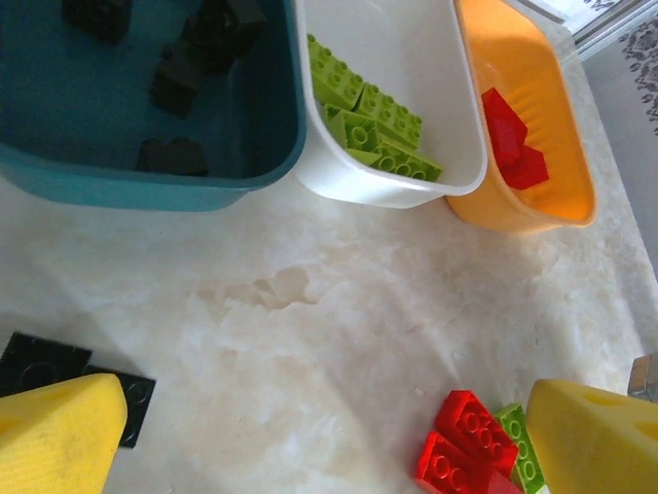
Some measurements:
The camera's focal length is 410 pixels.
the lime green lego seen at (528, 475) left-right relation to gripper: Right
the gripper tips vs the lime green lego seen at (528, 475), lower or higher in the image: Higher
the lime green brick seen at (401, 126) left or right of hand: Right
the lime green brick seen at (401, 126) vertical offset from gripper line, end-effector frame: Up: 17 millimeters
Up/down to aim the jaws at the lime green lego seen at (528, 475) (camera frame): Down
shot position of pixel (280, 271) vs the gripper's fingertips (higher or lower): Higher
